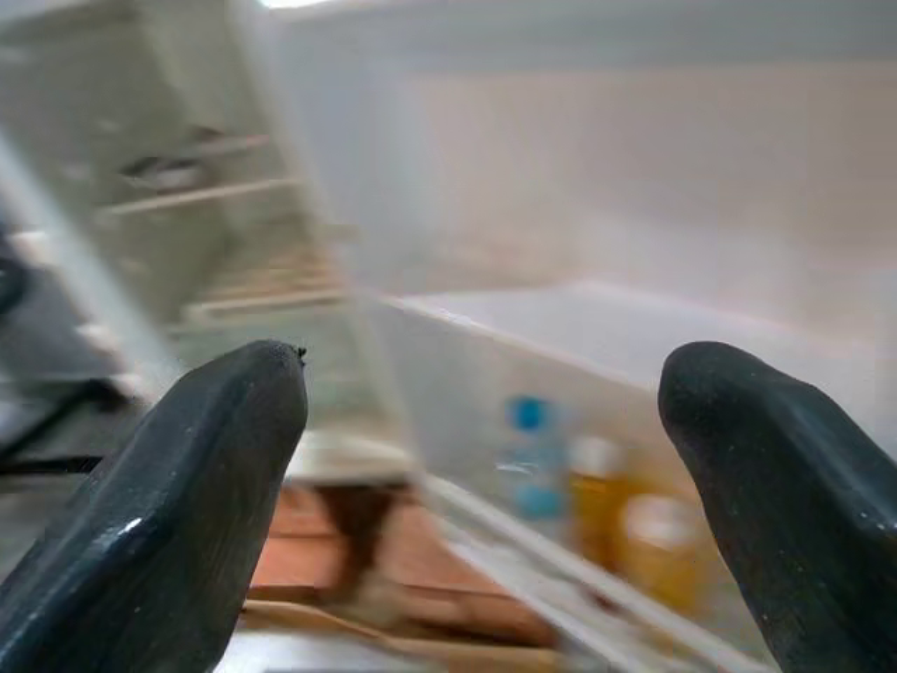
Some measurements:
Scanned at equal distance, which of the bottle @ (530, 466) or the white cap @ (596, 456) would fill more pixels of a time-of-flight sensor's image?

the bottle

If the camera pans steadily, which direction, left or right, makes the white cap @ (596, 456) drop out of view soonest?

left

